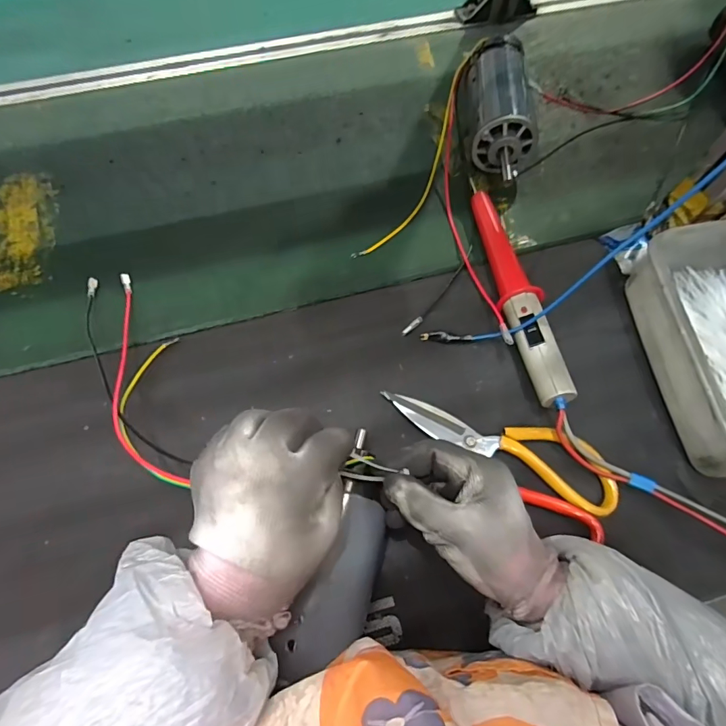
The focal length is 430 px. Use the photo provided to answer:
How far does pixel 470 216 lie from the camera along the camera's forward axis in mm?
490

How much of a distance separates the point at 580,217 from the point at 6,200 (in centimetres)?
65.1

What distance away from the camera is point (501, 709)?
0.190 m

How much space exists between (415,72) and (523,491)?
1.788 ft

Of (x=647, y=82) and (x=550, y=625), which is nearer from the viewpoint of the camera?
(x=550, y=625)

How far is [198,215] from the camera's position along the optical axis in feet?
1.635

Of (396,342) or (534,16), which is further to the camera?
(534,16)

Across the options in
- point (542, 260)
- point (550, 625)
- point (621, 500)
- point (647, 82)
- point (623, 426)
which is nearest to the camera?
point (550, 625)

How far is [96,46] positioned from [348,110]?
375mm

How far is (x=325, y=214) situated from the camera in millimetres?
485

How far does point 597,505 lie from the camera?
36.0cm

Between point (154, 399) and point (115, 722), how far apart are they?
265 mm

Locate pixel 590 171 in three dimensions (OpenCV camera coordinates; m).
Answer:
(0.271, -0.228, 0.534)

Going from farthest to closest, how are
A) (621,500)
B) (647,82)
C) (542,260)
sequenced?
(647,82), (542,260), (621,500)

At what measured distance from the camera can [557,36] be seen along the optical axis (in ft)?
2.074

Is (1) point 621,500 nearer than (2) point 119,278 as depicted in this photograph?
Yes

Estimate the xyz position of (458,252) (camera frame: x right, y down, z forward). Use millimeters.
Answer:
(100, -115, 463)

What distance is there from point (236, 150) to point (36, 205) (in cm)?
23.6

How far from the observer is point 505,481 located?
273mm

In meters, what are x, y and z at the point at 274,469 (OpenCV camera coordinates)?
(-0.045, 0.054, 0.213)

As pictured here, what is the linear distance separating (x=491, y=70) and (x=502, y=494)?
50.0cm

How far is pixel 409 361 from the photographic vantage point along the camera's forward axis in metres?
0.411

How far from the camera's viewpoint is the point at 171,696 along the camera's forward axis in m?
0.169
